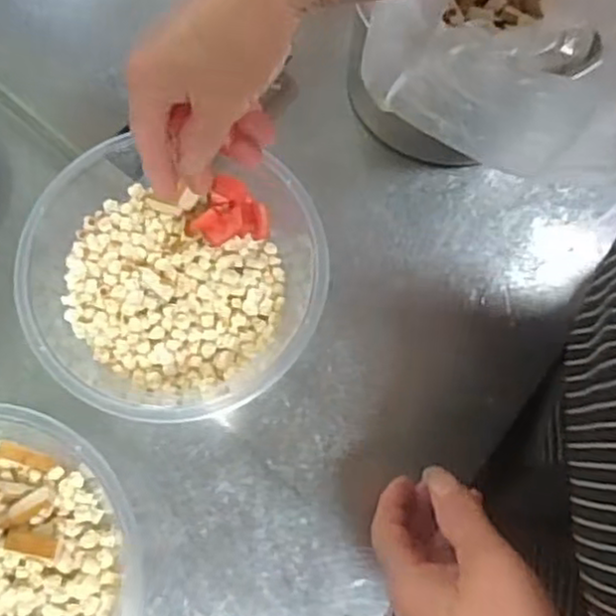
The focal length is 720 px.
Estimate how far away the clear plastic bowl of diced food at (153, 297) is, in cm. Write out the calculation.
Opposite edges: (14, 277), (329, 277)
Actual size ≈ 18.8 cm
Size in pixels = 329 - 14 = 315 px
Depth = focal length · actual size / size in pixels = 720 · 18.8 / 315 = 43.0 cm
